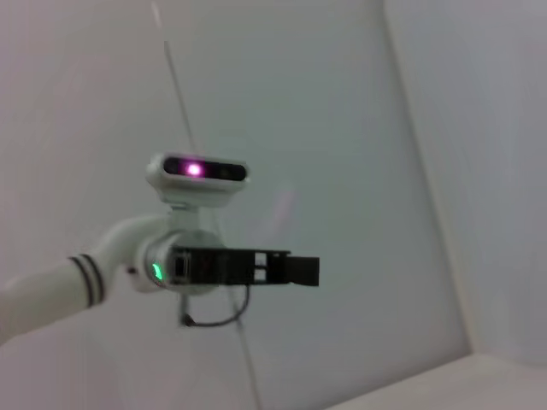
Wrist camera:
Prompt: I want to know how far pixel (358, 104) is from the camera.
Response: 34.3 in

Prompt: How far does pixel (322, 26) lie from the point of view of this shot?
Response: 34.1 in

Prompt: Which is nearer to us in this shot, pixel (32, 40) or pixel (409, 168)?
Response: pixel (32, 40)

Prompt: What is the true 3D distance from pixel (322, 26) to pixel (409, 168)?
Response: 11.0 in

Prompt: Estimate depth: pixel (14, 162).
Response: 28.7 in

